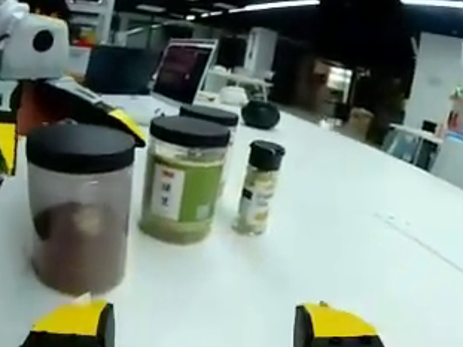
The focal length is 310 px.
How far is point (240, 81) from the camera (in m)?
5.51
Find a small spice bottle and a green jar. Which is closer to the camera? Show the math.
Small spice bottle: pixel (267, 154), depth ≈ 34.1 cm
Green jar: pixel (188, 146), depth ≈ 29.5 cm
Depths: 29.5 < 34.1
Closer: green jar
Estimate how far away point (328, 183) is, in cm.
60.3
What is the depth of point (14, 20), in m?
0.24
